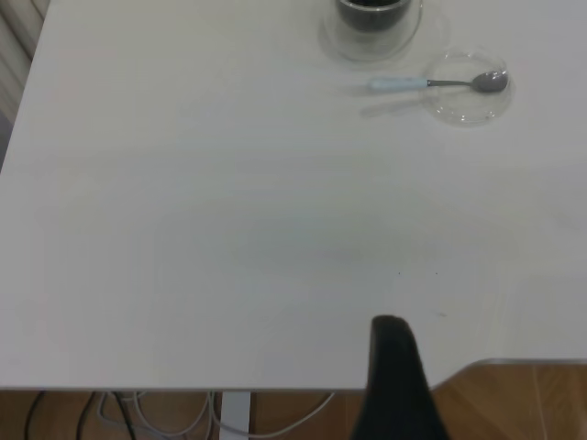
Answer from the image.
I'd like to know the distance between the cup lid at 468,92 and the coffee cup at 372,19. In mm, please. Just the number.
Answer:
118
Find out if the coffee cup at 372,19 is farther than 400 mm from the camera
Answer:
Yes
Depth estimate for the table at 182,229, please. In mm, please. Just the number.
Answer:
510
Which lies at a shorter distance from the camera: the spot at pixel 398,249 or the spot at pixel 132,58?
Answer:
spot at pixel 398,249
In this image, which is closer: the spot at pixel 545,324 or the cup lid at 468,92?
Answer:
spot at pixel 545,324
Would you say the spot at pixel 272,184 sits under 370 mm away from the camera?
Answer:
No
